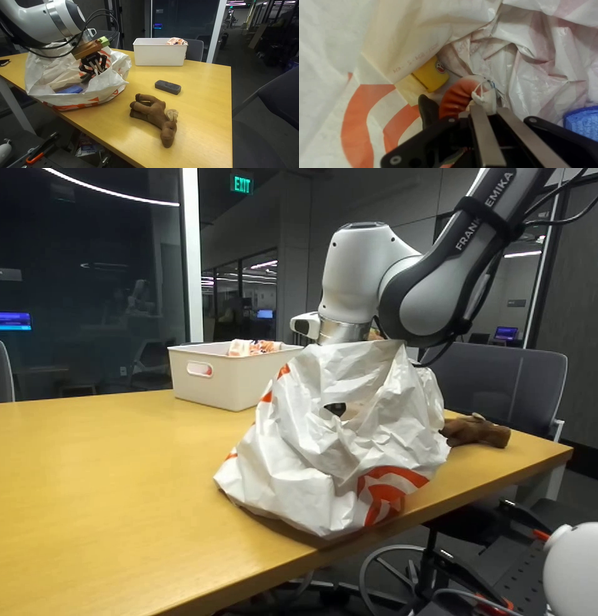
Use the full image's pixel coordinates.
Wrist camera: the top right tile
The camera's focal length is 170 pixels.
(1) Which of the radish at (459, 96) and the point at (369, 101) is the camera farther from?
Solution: point at (369, 101)
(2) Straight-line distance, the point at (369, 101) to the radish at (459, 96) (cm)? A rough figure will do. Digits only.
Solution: 17
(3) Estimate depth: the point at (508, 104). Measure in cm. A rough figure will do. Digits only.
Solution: 18
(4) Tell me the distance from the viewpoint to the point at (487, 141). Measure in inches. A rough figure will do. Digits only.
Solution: 4
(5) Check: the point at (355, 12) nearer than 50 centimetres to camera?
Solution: yes
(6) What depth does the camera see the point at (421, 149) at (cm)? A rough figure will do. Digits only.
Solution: 9
